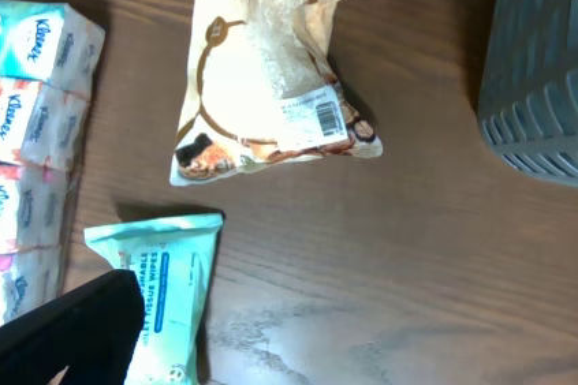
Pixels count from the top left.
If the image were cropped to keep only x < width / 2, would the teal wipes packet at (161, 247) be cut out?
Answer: no
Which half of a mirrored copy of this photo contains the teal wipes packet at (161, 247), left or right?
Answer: right
